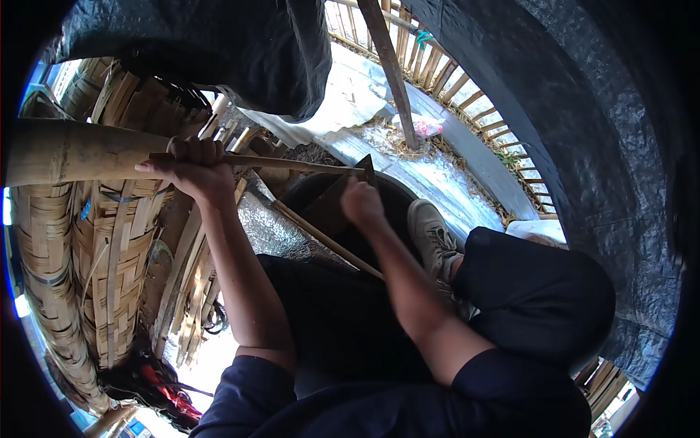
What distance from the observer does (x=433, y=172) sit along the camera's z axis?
980 millimetres

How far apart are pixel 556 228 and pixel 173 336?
1568mm

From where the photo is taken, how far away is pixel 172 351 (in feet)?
1.755

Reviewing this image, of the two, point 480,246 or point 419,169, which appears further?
point 419,169

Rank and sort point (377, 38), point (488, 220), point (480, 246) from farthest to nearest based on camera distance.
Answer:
point (488, 220), point (377, 38), point (480, 246)

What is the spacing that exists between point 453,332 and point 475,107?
1285 millimetres

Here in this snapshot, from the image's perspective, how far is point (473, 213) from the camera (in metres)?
0.967

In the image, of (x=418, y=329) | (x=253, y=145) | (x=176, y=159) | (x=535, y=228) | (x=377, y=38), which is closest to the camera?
(x=176, y=159)

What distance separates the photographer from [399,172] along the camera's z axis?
93.0cm

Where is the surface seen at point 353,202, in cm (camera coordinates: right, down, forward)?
(1.1, -2.1, 44.9)

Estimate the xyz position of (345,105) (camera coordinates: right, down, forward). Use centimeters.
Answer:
(-0.9, -52.6, 100.9)

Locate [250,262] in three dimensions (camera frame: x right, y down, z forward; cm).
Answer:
(-13.9, 7.1, 29.3)

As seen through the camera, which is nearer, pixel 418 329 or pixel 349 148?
pixel 418 329

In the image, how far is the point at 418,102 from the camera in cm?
95.1

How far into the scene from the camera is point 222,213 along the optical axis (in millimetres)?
269

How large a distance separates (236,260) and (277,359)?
0.157m

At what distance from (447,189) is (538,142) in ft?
1.980

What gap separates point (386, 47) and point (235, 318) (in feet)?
2.460

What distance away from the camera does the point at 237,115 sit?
109.2 cm

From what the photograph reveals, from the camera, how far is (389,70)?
0.617 metres

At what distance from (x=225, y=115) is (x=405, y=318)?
1.331m

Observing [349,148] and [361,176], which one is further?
[349,148]

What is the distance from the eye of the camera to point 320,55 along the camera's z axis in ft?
1.866
